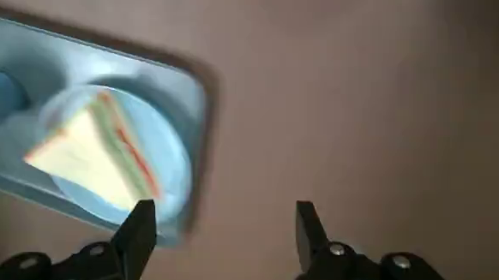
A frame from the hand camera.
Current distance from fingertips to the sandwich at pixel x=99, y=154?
21.7 cm.
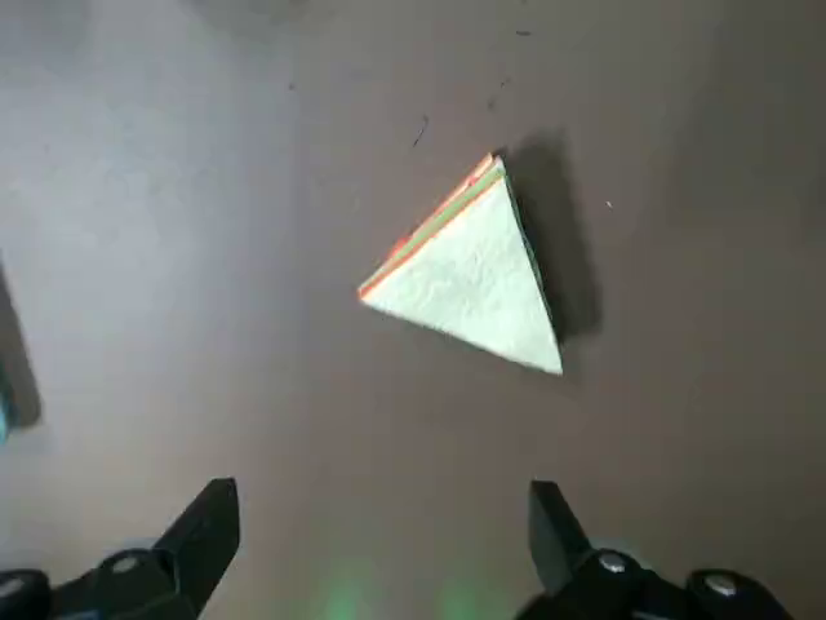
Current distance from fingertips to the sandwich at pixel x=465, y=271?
17.7 cm.
